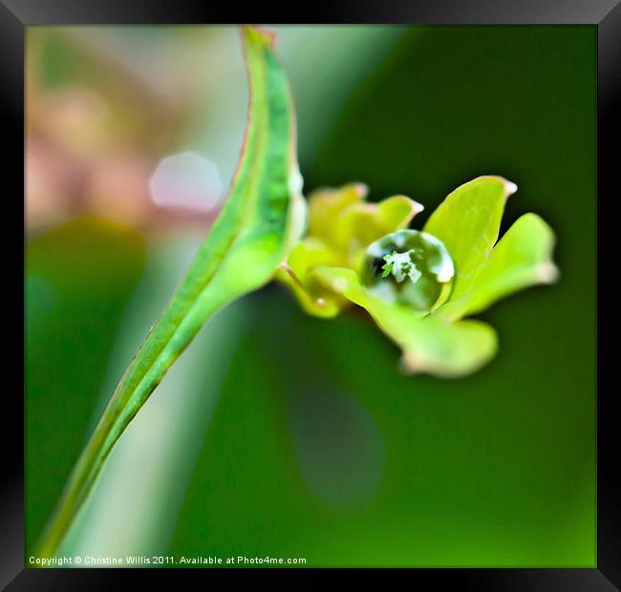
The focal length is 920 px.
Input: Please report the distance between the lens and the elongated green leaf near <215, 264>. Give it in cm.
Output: Depth: 4.3 cm.
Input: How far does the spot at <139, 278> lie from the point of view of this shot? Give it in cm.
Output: Roughly 5.0 cm from the viewpoint.
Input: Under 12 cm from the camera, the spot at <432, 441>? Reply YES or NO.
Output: YES.
